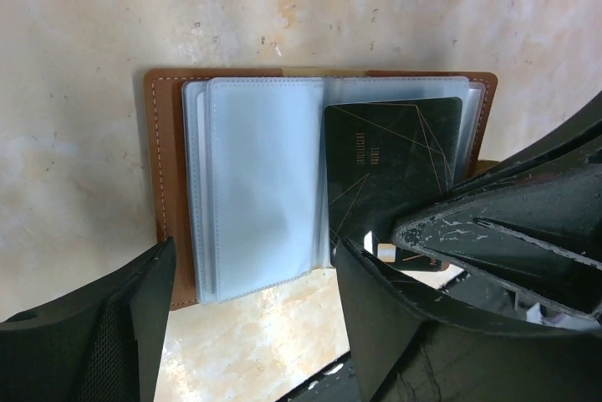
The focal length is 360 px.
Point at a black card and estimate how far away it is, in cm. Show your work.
Location: (390, 138)
Opposite edges: (327, 177), (452, 171)
Size in pixels = sqrt((452 - 327)^2 + (177 - 171)^2) = 125 px
Real size: about 5.4 cm
Distance = focal length * real size / size in pixels = 360 * 5.4 / 125 = 15.6 cm
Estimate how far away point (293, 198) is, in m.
0.17
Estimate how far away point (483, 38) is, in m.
0.21
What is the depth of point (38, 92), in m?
0.12
